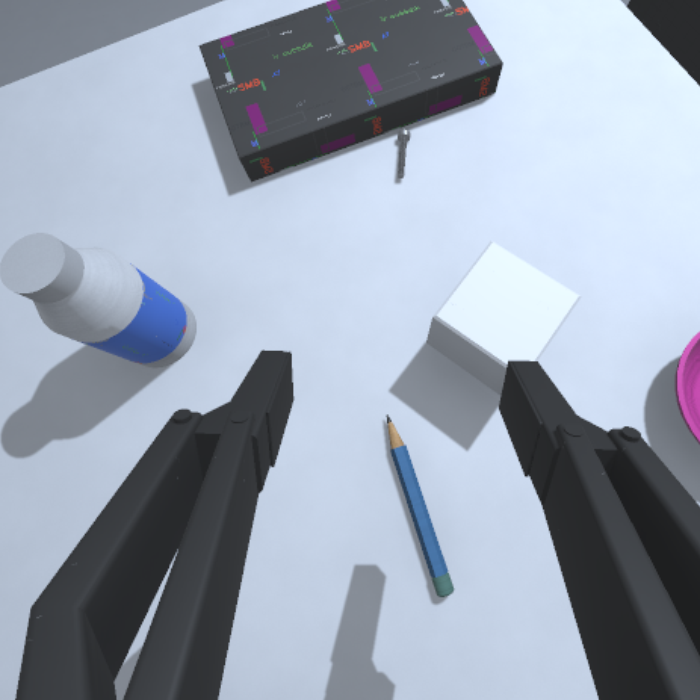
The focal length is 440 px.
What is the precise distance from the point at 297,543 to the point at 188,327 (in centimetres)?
15.4

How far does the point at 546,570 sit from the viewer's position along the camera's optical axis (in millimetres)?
253

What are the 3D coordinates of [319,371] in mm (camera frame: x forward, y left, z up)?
(294, 19, -14)

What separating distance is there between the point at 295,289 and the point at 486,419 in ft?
0.51

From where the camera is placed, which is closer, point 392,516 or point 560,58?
point 392,516

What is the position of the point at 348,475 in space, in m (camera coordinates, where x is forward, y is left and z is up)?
(0.277, 0.000, -0.077)

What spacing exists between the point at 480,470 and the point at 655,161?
26.1cm

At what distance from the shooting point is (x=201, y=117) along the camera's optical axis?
35.6 cm

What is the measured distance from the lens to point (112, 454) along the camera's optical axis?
29.6 cm

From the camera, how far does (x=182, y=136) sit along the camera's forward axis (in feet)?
1.16

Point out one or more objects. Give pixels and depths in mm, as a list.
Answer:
- bottle (99, 300): 223 mm
- pencil (419, 514): 258 mm
- box (350, 70): 316 mm
- bolt (402, 151): 321 mm
- block (499, 316): 231 mm

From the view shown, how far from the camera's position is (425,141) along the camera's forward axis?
12.96 inches

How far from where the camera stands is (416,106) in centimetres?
31.7

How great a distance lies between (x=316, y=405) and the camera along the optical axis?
11.38 inches

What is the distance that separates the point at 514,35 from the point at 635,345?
0.900ft

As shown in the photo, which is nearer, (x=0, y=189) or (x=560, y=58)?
(x=560, y=58)

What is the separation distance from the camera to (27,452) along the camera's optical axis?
0.991 ft
